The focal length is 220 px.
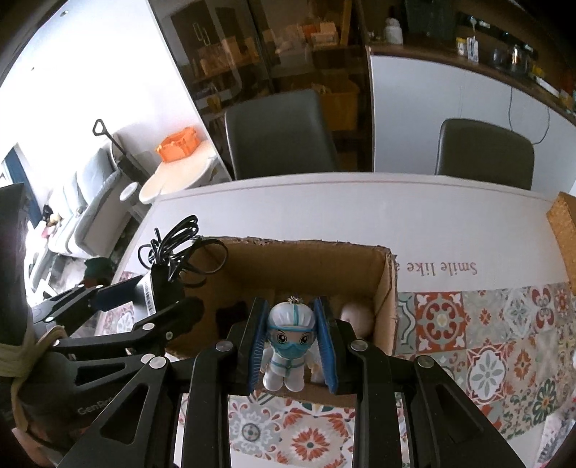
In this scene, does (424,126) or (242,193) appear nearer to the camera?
(242,193)

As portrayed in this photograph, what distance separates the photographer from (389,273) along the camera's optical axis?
194 mm

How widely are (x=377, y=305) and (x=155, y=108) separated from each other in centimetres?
185.1

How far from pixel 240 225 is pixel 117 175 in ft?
6.13

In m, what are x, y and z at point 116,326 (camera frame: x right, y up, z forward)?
(-0.432, -0.222, 0.400)

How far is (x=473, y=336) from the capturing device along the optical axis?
233 millimetres

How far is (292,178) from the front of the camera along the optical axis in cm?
54.5

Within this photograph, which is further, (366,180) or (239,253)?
(366,180)

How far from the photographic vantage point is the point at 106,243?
152.0cm

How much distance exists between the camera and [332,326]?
8.6 centimetres

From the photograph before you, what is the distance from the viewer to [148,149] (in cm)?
160.4

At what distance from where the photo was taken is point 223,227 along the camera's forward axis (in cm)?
50.1

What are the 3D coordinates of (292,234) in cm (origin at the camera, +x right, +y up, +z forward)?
(0.8, -0.1, 44.1)

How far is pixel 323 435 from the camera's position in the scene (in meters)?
0.21

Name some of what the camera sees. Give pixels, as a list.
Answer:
- patterned tile runner [486, 331]

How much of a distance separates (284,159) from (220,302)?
644mm

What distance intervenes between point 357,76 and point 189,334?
3.646 feet

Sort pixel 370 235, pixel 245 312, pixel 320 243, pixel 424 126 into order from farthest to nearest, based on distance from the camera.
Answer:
1. pixel 424 126
2. pixel 370 235
3. pixel 245 312
4. pixel 320 243
